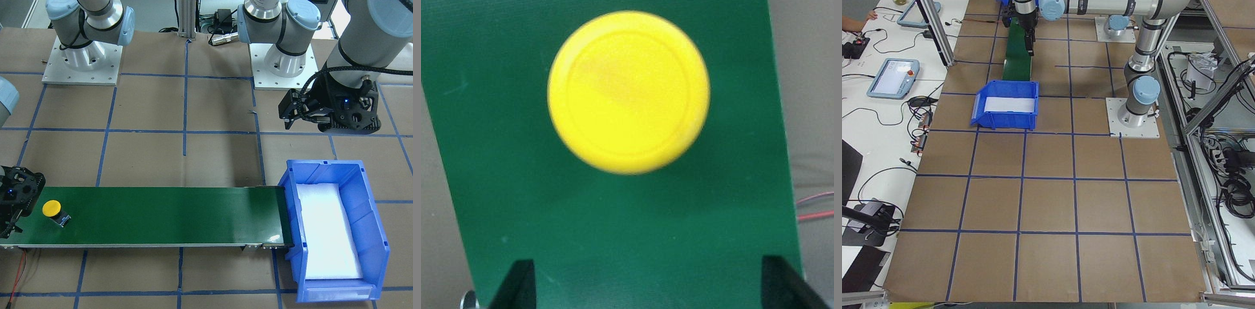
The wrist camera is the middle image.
<question>how far till the fingertips are even with the belt at (649, 298)
Use centimeters. No need to be exact.</question>
<answer>Still 1 centimeter.</answer>
<question>To get the tool pointing straight at the belt at (649, 298), which way do I go and by how much? Use centimeters. No need to be exact.</question>
<answer>Go 0 centimeters to the right and 2 centimeters down.</answer>
